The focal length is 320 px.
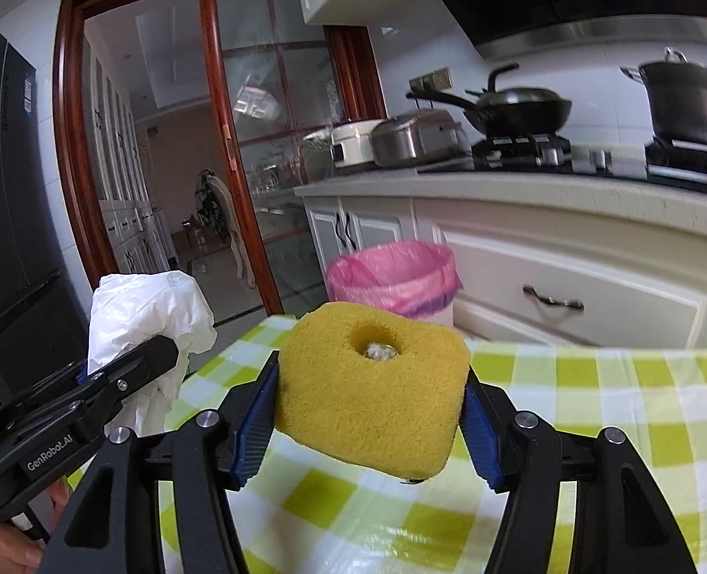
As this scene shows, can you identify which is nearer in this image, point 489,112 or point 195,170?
point 489,112

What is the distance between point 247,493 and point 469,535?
215 mm

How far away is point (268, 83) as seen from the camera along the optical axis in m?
1.299

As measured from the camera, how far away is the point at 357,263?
66.6 cm

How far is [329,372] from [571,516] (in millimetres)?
250

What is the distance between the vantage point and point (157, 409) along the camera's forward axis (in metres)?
0.137

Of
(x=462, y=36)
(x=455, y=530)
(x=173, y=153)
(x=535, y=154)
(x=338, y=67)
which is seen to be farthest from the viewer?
(x=173, y=153)

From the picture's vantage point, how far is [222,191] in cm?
236.3

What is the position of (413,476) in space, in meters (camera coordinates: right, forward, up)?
(0.017, 0.081, -0.056)

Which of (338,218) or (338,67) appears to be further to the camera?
(338,67)

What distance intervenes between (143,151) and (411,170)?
5124 millimetres

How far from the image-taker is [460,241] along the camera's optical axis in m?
0.645

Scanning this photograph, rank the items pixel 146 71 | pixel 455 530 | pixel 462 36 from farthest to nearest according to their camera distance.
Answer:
pixel 146 71, pixel 462 36, pixel 455 530

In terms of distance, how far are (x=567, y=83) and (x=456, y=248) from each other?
0.710 meters

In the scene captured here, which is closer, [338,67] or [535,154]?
[535,154]

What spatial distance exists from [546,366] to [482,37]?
1.001 metres

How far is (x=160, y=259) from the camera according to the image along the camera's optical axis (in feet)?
9.236

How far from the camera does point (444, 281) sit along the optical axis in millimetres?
511

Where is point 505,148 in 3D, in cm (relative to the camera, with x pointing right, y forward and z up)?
(37.1, 66.0, 33.9)

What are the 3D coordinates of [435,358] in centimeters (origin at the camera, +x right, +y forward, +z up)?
(2.6, 9.6, -2.3)

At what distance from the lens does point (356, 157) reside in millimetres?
1244

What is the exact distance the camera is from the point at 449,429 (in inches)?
3.34

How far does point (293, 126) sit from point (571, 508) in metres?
1.680
